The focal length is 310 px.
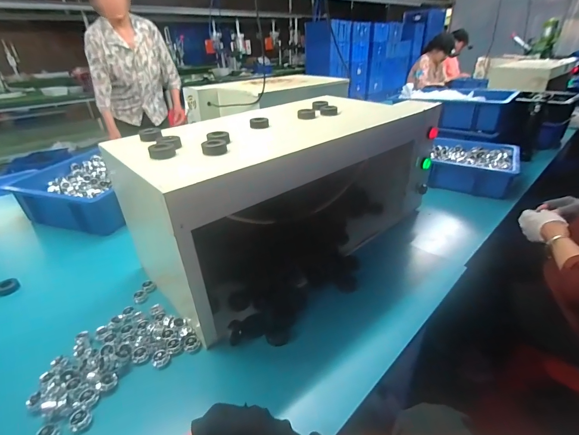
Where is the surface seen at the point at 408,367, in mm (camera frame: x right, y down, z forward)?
(344, 432, 898)

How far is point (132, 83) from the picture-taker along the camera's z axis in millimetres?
2133

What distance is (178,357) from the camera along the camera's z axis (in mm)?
488

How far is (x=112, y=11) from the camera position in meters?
1.992

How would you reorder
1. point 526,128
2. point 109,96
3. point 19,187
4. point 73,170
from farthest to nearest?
1. point 109,96
2. point 526,128
3. point 73,170
4. point 19,187

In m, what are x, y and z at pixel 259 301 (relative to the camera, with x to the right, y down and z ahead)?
(-0.054, 0.149, 0.548)

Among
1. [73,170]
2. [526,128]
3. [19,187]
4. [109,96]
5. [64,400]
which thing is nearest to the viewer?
[64,400]

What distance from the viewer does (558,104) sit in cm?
153.4

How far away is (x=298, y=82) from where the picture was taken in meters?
1.420

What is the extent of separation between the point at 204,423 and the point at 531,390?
101.0cm

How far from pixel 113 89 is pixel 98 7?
0.485m

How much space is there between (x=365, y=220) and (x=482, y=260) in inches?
15.50

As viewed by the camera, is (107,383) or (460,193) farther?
(460,193)

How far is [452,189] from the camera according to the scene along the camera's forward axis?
3.311ft

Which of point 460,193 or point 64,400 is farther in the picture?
point 460,193

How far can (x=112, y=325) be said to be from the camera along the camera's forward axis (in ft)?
1.769

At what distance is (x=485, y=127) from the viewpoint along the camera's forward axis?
1276 mm

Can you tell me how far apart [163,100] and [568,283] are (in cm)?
251.1

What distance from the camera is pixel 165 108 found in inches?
93.75

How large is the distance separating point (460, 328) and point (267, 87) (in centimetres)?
118.6

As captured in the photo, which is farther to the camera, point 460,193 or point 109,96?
point 109,96

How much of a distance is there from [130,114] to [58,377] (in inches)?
86.86

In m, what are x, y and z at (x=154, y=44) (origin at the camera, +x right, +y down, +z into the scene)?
(-0.954, -1.217, 2.182)
